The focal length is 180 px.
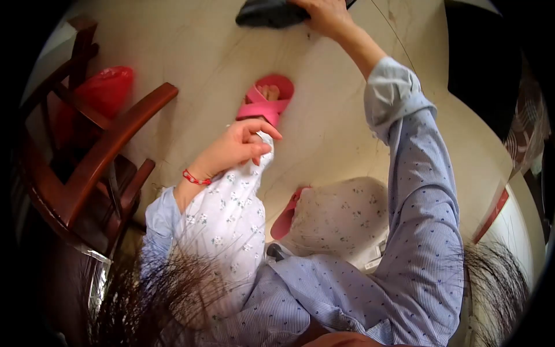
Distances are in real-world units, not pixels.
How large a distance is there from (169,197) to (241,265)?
6.28 inches

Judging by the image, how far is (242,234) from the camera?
9.63 inches

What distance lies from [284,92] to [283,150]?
205mm

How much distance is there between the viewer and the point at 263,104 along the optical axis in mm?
373

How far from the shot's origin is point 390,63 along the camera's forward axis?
0.574 feet

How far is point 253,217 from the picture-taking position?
0.277m

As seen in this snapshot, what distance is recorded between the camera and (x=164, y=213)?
0.234 metres

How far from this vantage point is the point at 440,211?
0.128 metres

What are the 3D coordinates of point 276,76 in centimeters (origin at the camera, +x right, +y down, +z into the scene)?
(-1.1, -23.1, 34.9)

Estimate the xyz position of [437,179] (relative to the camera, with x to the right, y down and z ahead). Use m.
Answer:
(0.170, -0.001, 0.139)

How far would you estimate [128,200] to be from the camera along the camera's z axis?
424mm

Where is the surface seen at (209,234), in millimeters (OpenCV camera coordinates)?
(-88, 65, 199)

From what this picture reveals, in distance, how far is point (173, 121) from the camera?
1.516 ft

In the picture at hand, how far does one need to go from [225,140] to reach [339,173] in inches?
17.86

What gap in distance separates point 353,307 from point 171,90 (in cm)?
53.8

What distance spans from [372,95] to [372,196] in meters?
0.160

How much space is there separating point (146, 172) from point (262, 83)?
1.725 ft

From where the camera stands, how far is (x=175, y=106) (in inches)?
16.30
